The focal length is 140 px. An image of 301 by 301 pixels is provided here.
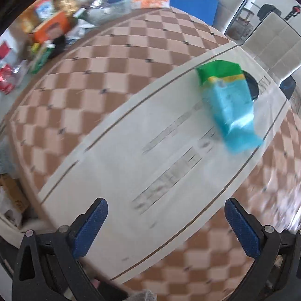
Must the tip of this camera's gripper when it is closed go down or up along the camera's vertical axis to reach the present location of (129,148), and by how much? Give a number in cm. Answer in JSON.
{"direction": "up", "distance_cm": 4.4}

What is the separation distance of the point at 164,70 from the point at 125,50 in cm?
12.0

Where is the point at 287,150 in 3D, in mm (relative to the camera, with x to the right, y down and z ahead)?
(371, -5, 251)

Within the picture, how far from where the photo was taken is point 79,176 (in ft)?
0.826

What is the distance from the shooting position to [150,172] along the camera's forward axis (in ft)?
0.819

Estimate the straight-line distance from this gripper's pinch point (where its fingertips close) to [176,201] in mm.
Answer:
130

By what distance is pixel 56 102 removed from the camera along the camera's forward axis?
27.2 centimetres

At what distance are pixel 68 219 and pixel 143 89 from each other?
1.035ft

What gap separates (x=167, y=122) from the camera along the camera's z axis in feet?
0.852

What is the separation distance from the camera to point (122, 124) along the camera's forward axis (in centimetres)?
26.2

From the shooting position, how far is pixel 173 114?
261 millimetres

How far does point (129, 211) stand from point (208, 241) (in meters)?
0.176

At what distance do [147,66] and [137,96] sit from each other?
0.081 metres

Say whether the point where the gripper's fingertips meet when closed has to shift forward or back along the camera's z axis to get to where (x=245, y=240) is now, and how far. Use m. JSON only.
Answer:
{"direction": "back", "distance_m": 0.069}

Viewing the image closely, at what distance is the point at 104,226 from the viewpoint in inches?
9.47

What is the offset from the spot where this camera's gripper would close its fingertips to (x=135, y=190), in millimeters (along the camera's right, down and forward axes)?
(-42, 32, 119)

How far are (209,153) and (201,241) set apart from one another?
182 millimetres

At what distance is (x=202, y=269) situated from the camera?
0.729ft

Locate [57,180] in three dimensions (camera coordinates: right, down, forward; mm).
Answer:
(-201, 61, 251)

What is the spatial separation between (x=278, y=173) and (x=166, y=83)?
349 mm

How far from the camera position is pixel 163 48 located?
28.4cm

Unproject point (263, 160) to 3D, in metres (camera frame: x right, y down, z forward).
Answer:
(0.256, 0.021, 0.248)
